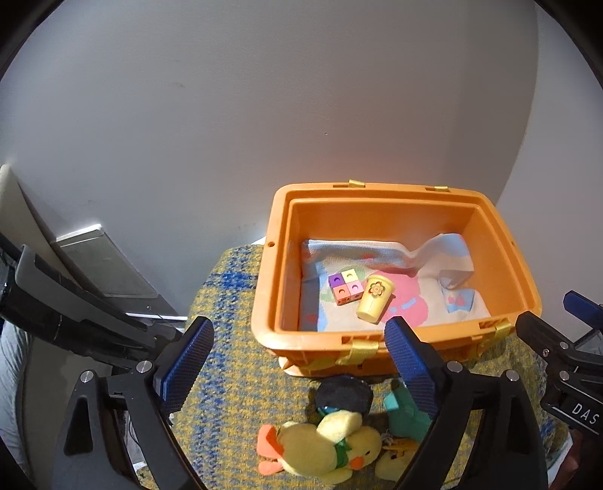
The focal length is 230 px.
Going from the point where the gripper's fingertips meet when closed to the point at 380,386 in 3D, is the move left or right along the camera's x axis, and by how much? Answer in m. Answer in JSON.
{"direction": "right", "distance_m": 0.097}

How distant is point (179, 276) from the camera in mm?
496

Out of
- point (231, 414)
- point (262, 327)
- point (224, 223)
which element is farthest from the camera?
point (224, 223)

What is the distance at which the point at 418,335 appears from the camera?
14.8 centimetres

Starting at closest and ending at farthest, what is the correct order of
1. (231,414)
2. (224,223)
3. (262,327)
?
(262,327) < (231,414) < (224,223)

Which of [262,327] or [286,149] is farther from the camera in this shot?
[286,149]

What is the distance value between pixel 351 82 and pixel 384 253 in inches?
8.93

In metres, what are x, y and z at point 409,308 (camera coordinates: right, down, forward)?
(0.153, 0.080, 0.294)

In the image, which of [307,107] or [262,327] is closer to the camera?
[262,327]

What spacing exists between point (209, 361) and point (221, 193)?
0.248 metres

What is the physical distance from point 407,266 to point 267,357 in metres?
0.232

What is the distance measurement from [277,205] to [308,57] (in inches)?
7.04

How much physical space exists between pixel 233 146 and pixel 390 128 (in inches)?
8.35

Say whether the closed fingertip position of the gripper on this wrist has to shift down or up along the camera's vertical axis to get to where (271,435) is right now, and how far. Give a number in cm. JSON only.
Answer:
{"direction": "down", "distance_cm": 14.6}

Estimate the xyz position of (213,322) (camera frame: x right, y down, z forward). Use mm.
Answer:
(-126, 101, 305)

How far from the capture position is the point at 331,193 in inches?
10.24

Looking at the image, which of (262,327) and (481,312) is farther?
(481,312)

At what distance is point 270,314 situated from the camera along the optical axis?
0.170 meters

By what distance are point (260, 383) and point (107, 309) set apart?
425mm

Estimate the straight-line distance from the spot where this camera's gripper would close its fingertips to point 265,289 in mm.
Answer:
58

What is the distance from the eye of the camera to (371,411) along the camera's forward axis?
21.8 centimetres

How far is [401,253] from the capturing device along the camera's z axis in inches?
11.83

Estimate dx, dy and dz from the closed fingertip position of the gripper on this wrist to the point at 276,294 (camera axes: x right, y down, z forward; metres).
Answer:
(-0.019, 0.000, 0.054)

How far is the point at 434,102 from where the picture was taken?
216 mm

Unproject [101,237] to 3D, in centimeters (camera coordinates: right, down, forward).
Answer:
(-44.4, -3.2, 37.3)

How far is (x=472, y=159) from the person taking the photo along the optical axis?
10.81 inches

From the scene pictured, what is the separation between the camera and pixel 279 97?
0.232 meters
